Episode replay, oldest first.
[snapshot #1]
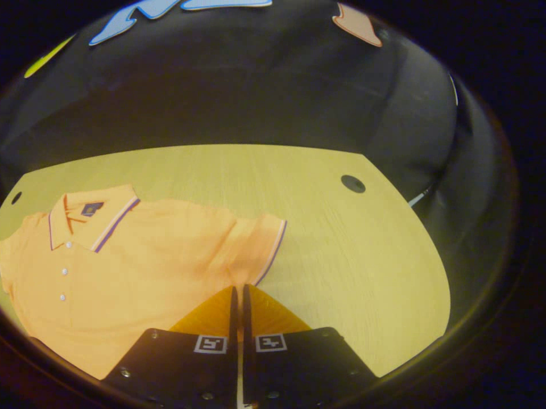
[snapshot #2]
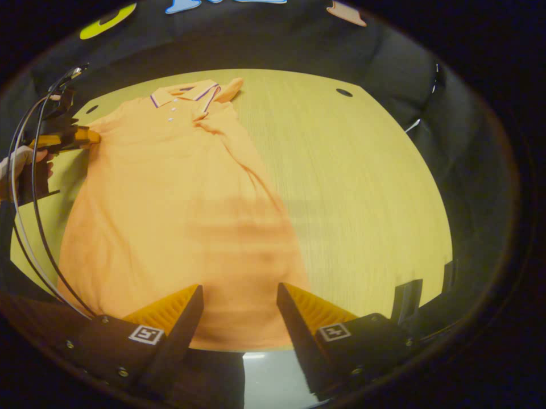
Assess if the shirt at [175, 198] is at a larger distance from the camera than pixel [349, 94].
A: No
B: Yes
A
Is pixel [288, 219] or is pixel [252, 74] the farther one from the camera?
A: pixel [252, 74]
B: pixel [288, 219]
A
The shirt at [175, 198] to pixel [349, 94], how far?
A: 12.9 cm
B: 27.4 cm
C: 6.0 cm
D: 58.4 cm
D
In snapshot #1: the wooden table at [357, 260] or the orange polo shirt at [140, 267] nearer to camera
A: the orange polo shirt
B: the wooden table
A
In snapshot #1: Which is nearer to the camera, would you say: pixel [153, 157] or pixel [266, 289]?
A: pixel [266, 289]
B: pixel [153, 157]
A
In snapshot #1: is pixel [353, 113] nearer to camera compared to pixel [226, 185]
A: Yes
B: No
B
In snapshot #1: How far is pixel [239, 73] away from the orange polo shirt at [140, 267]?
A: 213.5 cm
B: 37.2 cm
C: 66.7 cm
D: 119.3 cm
B
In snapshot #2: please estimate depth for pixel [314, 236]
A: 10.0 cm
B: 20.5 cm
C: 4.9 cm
B
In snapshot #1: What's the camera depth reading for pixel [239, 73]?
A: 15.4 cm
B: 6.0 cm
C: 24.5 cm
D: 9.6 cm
C
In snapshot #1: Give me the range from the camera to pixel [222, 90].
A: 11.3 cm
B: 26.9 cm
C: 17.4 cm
B
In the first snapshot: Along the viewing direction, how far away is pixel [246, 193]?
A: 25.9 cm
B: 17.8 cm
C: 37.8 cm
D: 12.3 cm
A
